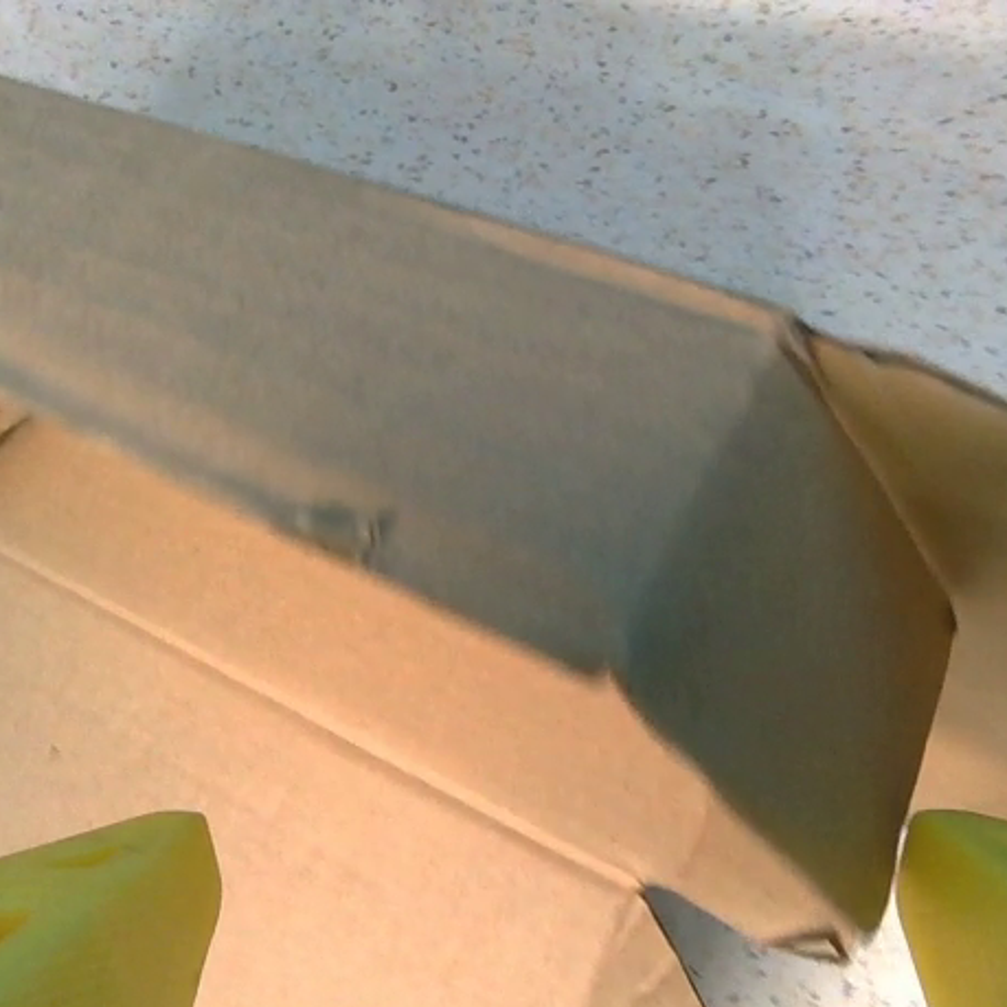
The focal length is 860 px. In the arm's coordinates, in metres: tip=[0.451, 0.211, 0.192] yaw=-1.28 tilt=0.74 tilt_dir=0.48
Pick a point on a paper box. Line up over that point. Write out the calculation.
Paper box: at (459, 553)
Spot straight below the gripper: (650, 800)
Offset right in the image ~ -0.003 m
Offset up in the image ~ 0.027 m
Image right, in the arm's axes = (cos(yaw), sin(yaw)) = (cos(-1.28), sin(-1.28)) = (0.287, -0.958)
Image up, in the arm's axes = (-sin(yaw), cos(yaw)) = (0.958, 0.287)
Move = offset right * image right + offset up * image up = -0.003 * (0.287, -0.958) + 0.027 * (0.958, 0.287) = (0.025, 0.011) m
Goal = tip + move = (0.451, 0.211) + (0.025, 0.011) = (0.476, 0.222) m
Length of the move = sqrt(0.025**2 + 0.011**2) = 0.027 m
Already lined up (within 0.02 m)? 0.027 >= 0.02, so no
